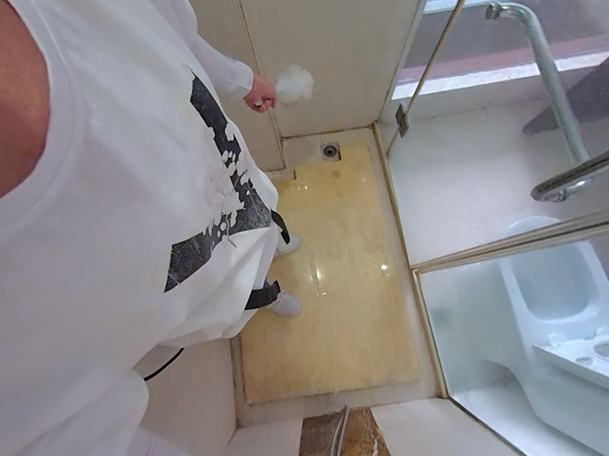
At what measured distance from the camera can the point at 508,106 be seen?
126.1 centimetres

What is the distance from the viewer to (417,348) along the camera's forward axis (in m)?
1.170

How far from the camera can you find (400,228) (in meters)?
1.339

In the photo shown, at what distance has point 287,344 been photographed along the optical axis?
1186 millimetres

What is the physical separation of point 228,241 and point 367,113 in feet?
4.138

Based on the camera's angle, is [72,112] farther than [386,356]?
No

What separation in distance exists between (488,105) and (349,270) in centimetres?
102.6

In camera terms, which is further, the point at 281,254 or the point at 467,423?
the point at 281,254

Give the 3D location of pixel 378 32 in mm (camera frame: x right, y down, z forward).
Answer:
(282, -742, 1031)

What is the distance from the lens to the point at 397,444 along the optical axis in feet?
2.882

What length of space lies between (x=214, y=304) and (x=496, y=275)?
3.619 feet

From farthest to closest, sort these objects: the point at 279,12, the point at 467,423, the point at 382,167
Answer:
the point at 382,167, the point at 279,12, the point at 467,423

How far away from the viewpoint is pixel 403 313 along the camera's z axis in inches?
48.08

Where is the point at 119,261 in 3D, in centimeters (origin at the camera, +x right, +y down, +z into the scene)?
(-11.3, 2.1, 16.6)

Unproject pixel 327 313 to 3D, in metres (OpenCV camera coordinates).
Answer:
(0.102, 0.387, 1.229)

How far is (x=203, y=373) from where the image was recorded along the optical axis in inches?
42.87

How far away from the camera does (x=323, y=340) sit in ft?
3.922

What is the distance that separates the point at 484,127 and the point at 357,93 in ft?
2.093

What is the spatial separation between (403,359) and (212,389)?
796mm

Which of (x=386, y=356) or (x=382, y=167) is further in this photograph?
(x=382, y=167)

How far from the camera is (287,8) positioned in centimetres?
106.0

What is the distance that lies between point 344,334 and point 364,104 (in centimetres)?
109.3

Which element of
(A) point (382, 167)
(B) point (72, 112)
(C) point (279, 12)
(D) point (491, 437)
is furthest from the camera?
(A) point (382, 167)
